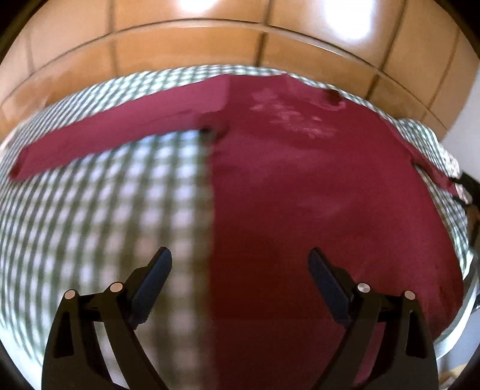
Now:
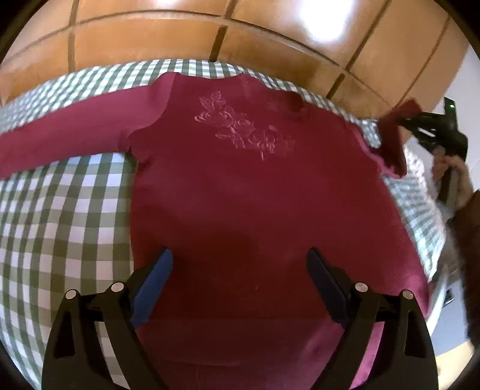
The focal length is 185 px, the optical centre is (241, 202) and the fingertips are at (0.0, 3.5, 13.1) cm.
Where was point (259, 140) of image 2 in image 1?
[306, 127]
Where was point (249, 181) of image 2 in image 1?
[301, 156]
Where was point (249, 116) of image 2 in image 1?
[296, 108]
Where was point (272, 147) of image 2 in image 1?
[318, 132]
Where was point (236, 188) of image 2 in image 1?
[290, 160]
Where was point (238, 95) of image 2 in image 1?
[284, 91]
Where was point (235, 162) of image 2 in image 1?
[288, 142]
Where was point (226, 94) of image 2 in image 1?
[274, 89]
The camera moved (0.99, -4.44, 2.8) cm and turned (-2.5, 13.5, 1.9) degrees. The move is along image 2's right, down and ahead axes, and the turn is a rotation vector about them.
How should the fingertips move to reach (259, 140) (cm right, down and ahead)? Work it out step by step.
Same point in image 1: (306, 127)
Lens distortion: too large to triangulate
Estimated depth ≈ 22.3 cm
Right of the camera ≈ 2.3 cm
Down from the camera ≈ -7.8 cm
From the fingertips = (right, down, depth) - fingertips = (2.3, -7.8, 22.3) - (0.0, 3.5, 13.1) = (2.3, -11.3, 9.2) cm
Between the fingers? no
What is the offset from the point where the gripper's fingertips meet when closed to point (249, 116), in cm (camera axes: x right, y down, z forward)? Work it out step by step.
Same point in image 1: (296, 108)
Lens distortion: too large to triangulate
Estimated depth ≈ 25.0 cm
Right of the camera ≈ 1.2 cm
Down from the camera ≈ -12.6 cm
From the fingertips = (right, down, depth) - fingertips = (1.2, -12.6, 25.0) - (0.0, 3.5, 13.1) = (1.2, -16.1, 11.9) cm
Between the fingers? no
